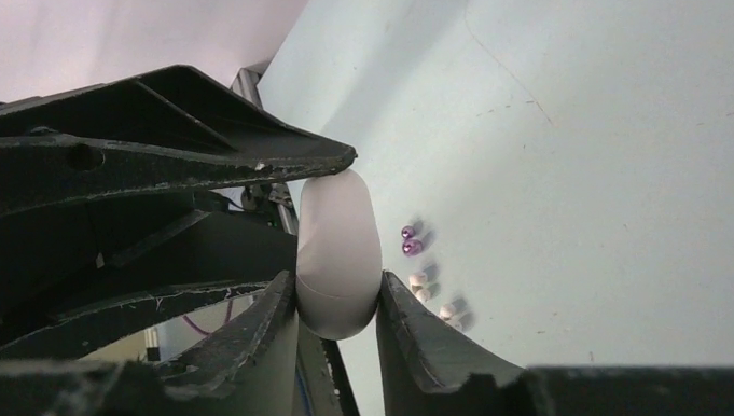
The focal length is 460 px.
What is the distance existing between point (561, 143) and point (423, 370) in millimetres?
318

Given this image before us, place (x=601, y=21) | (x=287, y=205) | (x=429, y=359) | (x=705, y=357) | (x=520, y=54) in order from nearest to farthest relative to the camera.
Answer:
(x=429, y=359) < (x=705, y=357) < (x=601, y=21) < (x=520, y=54) < (x=287, y=205)

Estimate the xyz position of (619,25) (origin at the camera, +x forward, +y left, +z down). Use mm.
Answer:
(332, -173, -126)

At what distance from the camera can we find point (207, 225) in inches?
7.57

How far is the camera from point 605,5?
34.2cm

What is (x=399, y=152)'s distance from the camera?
0.476 metres

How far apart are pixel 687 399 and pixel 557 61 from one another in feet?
1.216

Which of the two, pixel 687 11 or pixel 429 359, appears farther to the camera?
pixel 687 11

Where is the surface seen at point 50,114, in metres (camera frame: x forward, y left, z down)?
(0.132, 0.094, -0.028)

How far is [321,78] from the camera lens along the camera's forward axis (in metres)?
0.599

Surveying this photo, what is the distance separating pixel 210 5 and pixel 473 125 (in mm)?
471

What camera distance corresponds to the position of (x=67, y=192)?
0.124m

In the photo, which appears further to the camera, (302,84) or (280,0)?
(280,0)

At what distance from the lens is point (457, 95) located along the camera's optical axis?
1.408 feet

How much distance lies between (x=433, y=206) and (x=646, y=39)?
20.1 centimetres

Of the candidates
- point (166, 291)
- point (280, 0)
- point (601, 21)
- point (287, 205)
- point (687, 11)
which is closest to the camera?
point (166, 291)

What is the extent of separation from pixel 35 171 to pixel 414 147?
0.371m

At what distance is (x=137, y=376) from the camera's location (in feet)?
0.110

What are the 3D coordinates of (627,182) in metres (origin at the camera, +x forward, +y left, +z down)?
(0.313, -0.170, -0.016)

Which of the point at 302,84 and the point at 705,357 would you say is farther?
the point at 302,84

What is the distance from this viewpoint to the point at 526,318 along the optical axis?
35.0cm

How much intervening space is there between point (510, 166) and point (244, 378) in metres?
0.346

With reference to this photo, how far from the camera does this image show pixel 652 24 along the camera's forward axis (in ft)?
1.039
